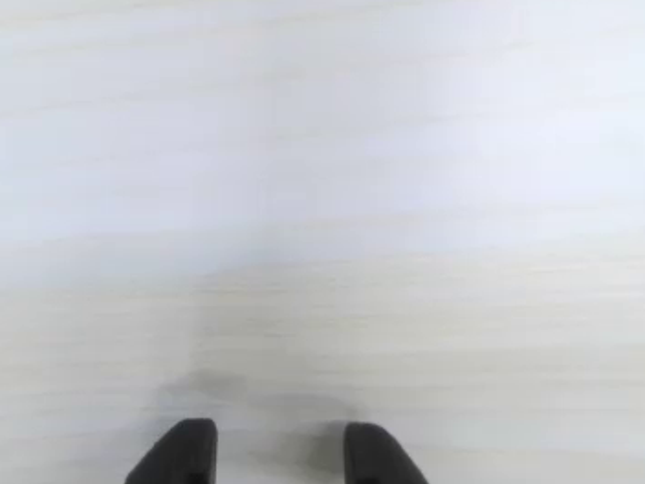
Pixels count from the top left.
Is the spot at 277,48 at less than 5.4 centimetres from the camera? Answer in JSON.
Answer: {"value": false}
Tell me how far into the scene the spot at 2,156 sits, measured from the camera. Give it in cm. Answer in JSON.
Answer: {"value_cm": 13.2}
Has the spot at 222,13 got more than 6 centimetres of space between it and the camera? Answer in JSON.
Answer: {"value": true}
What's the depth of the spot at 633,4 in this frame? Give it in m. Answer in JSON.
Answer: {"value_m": 0.134}
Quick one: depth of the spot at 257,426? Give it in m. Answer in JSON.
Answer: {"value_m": 0.132}
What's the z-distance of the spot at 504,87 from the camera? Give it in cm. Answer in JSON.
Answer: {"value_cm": 13.3}
